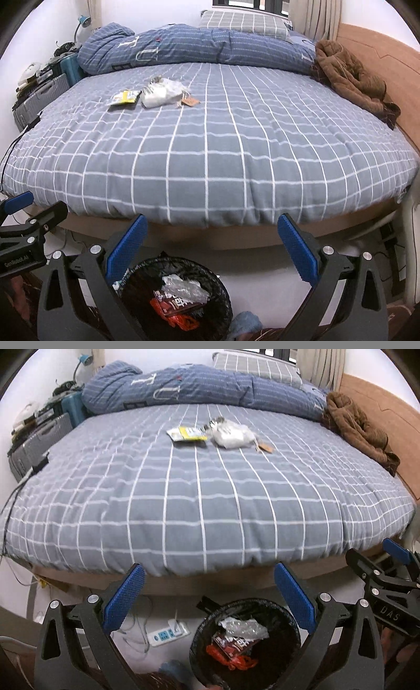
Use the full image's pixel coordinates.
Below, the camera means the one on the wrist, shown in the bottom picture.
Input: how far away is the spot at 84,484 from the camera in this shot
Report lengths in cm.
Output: It's 23.0 cm away.
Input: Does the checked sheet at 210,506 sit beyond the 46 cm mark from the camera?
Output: no
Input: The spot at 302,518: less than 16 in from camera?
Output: yes
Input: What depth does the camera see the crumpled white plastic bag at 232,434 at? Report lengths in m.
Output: About 0.307 m.
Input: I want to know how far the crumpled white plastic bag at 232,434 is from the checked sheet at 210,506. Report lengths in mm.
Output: They're about 202 mm apart.
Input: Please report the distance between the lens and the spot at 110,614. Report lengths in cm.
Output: Approximately 5.9 cm.
